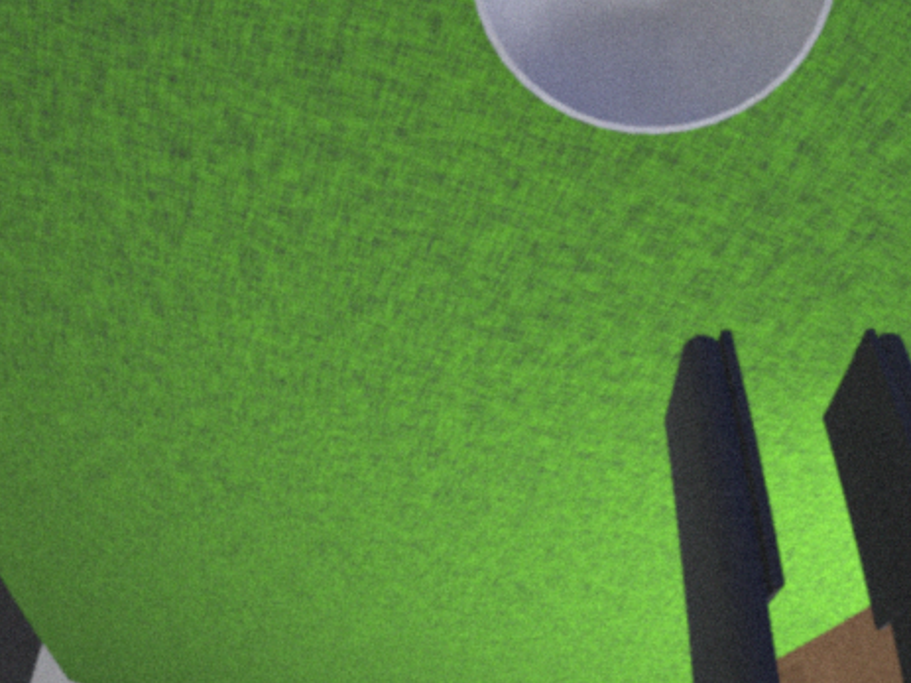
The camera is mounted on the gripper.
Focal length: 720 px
Hey, is point (906, 52) within 20cm of your fingertips right now? Return a boolean.
Answer: false
